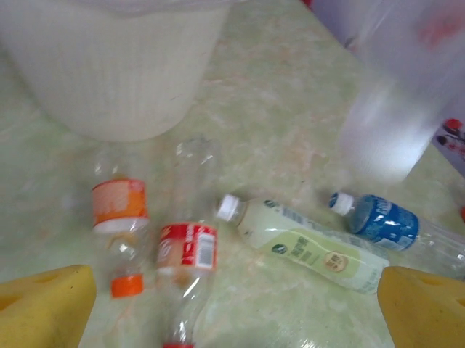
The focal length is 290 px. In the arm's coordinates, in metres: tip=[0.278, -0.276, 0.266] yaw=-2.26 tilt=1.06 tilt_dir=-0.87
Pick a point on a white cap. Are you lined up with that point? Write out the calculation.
White cap: at (341, 202)
Where the gripper would land if it went straight down: (166, 310)
Gap right in the image ≈ 0.220 m
Gap up in the image ≈ 0.141 m
Image right, in the arm's axes = (cos(yaw), sin(yaw)) = (cos(-2.26), sin(-2.26)) = (-0.636, -0.772)
Image up, in the arm's axes = (-sin(yaw), cos(yaw)) = (0.772, -0.636)
Move = gap right × image right + gap up × image up = 0.220 × (-0.636, -0.772) + 0.141 × (0.772, -0.636) = (-0.031, -0.260) m
Goal = tip + move = (0.278, -0.276) + (-0.031, -0.260) = (0.247, -0.536) m
Length of the move = √((-0.031)² + (-0.260)²) = 0.262 m
Lined up (within 0.02 m)? 0.262 ≥ 0.02, so no
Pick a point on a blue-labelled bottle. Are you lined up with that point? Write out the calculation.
Blue-labelled bottle: at (434, 249)
Where the gripper would land if it went straight down: (166, 310)
Gap right in the image ≈ 0.351 m
Gap up in the image ≈ 0.084 m
Image right, in the arm's axes = (cos(yaw), sin(yaw)) = (cos(-2.26), sin(-2.26)) = (-0.636, -0.772)
Image up, in the arm's axes = (-sin(yaw), cos(yaw)) = (0.772, -0.636)
Move = gap right × image right + gap up × image up = 0.351 × (-0.636, -0.772) + 0.084 × (0.772, -0.636) = (-0.158, -0.324) m
Goal = tip + move = (0.278, -0.276) + (-0.158, -0.324) = (0.120, -0.600) m
Length of the move = √((-0.158)² + (-0.324)²) = 0.360 m
Lined up (within 0.02 m)? 0.360 ≥ 0.02, so no
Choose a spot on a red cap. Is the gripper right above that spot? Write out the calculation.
Red cap: at (129, 286)
Where the gripper would land if it went straight down: (166, 310)
Gap right in the image ≈ -0.039 m
Gap up in the image ≈ 0.019 m
Image right, in the arm's axes = (cos(yaw), sin(yaw)) = (cos(-2.26), sin(-2.26)) = (-0.636, -0.772)
Image up, in the arm's axes = (-sin(yaw), cos(yaw)) = (0.772, -0.636)
Move = gap right × image right + gap up × image up = -0.039 × (-0.636, -0.772) + 0.019 × (0.772, -0.636) = (0.039, 0.018) m
Goal = tip + move = (0.278, -0.276) + (0.039, 0.018) = (0.317, -0.258) m
Length of the move = √(0.039² + 0.018²) = 0.043 m
Lined up (within 0.02 m)? 0.043 ≥ 0.02, so no
